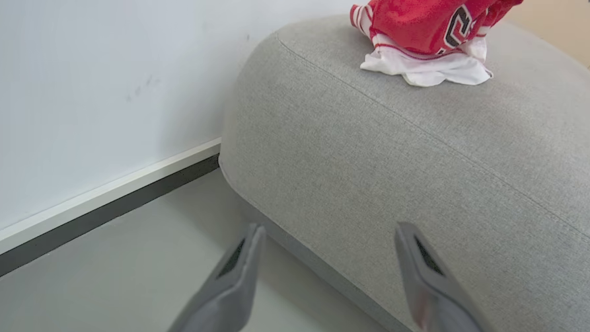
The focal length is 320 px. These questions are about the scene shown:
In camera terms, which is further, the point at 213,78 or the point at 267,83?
the point at 213,78

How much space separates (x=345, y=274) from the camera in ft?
1.355

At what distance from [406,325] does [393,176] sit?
20.7cm

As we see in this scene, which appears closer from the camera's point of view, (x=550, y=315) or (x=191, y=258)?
(x=550, y=315)

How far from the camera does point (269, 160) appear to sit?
0.423 metres

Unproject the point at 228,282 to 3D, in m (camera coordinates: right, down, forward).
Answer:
(-0.017, 0.030, 0.081)

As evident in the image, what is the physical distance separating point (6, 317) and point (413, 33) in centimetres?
56.1

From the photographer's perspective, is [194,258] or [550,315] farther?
[194,258]

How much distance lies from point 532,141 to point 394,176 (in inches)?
5.93

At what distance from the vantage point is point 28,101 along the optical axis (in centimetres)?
35.3

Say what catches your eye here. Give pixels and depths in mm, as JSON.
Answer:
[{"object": "dark baseboard", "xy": [57, 237], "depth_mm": 453}, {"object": "striped red garment", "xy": [439, 0], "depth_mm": 319}]

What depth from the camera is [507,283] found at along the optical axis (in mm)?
288

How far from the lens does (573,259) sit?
264mm

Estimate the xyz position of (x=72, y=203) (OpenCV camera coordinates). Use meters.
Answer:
(-0.298, 0.051, 0.446)

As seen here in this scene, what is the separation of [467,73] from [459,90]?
2.0cm

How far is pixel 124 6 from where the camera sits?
38.2 cm

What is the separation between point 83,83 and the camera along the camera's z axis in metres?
0.389

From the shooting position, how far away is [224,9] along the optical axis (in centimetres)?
49.3
